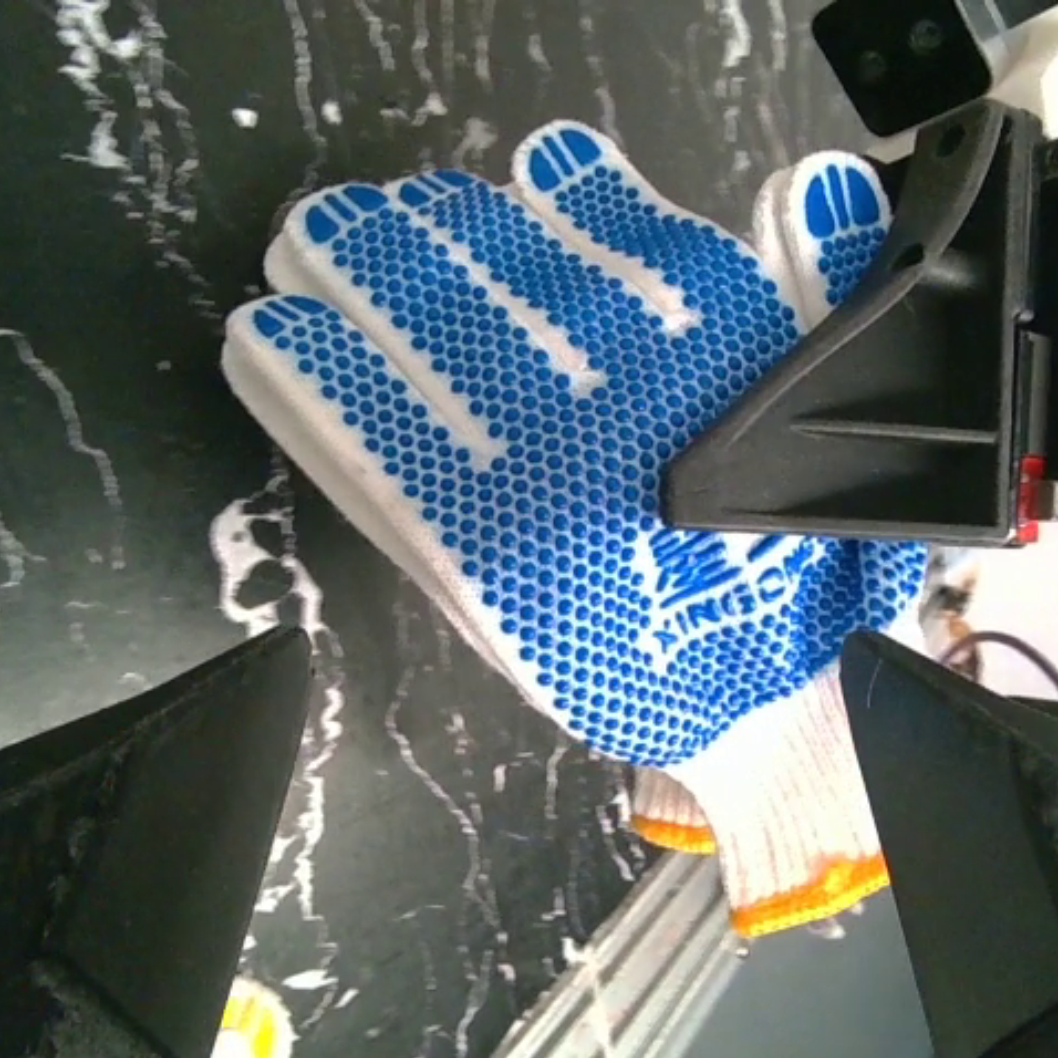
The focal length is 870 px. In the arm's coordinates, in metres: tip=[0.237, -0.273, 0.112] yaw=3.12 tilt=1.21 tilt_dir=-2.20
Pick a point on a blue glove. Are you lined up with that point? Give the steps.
Blue glove: at (485, 366)
Going straight down, the gripper lands at: (457, 637)
Gap right in the image ≈ 0.012 m
Gap up in the image ≈ 0.053 m
Image right, in the arm's axes = (cos(yaw), sin(yaw)) = (cos(3.12), sin(3.12)) = (-1.000, 0.022)
Image up, in the arm's axes = (-sin(yaw), cos(yaw)) = (-0.022, -1.000)
Move = gap right × image right + gap up × image up = 0.012 × (-1.000, 0.022) + 0.053 × (-0.022, -1.000) = (-0.013, -0.053) m
New position = tip + move = (0.237, -0.273) + (-0.013, -0.053) = (0.224, -0.326) m
Distance to move = √((-0.013)² + (-0.053)²) = 0.055 m
Lined up (within 0.02 m)? 0.055 ≥ 0.02, so no
